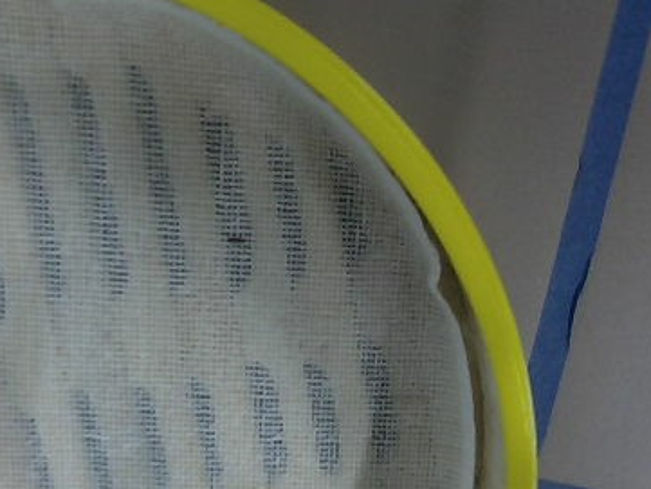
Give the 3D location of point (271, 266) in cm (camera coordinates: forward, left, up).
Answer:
(19.5, 1.3, -0.5)

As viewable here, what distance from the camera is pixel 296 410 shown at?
0.20 m

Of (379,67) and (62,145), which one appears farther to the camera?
(379,67)

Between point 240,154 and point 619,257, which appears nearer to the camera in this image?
point 240,154

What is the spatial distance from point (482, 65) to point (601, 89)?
0.03 m

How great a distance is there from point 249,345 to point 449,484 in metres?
0.06

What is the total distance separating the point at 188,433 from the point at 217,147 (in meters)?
0.07

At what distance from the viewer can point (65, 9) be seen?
0.18 metres

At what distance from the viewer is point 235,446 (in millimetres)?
200

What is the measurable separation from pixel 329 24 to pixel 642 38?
0.08m

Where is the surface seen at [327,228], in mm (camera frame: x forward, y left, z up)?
(191, 0, 4)

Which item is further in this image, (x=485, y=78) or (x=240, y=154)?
(x=485, y=78)

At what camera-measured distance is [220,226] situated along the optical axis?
194 millimetres

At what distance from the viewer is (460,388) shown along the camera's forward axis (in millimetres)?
189

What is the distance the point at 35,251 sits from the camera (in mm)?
194

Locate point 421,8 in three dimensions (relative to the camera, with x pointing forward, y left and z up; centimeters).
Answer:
(20.9, -2.4, 5.8)

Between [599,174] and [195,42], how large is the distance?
0.351ft

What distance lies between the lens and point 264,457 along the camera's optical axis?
0.659ft

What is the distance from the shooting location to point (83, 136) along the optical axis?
19.0 centimetres

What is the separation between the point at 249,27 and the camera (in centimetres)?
15.6
